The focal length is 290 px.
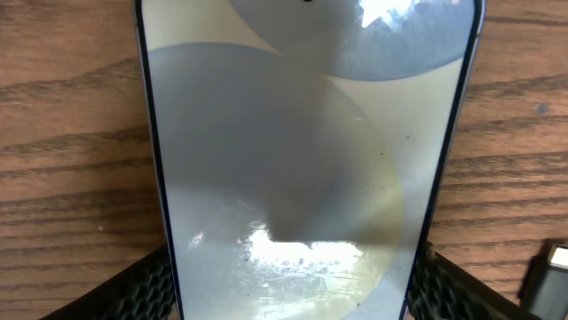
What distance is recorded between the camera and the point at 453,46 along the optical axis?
0.202ft

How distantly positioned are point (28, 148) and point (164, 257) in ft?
0.164

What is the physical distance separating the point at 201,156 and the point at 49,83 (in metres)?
0.046

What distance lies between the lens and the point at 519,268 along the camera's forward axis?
98 mm

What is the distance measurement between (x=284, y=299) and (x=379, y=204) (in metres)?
0.044

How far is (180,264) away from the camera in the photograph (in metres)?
0.087

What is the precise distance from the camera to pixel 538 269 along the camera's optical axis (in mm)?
95

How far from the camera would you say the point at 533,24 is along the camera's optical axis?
70 mm

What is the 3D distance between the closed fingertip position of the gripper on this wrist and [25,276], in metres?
0.090

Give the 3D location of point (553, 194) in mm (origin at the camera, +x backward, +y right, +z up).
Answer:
(-87, 82, -10)

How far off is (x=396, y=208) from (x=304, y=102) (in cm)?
3.8

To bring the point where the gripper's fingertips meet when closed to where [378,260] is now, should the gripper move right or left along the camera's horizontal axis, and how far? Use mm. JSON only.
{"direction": "right", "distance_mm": 29}

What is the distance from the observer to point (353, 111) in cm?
6.7

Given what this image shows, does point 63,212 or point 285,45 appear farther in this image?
point 63,212

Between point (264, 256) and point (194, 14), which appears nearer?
point (194, 14)

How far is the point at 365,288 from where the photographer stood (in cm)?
8.9

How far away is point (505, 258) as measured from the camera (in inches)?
3.78

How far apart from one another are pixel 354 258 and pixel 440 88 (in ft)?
0.167

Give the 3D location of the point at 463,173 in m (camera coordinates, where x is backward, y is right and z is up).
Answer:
(-0.085, 0.053, -0.004)

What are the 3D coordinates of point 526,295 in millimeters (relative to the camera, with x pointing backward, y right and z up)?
(-99, 83, -46)

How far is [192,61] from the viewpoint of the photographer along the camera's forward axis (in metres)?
0.063

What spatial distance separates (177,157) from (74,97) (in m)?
0.034

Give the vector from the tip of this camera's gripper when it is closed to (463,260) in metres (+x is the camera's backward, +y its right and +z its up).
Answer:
(-0.001, 0.061, 0.000)

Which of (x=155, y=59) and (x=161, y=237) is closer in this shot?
(x=155, y=59)
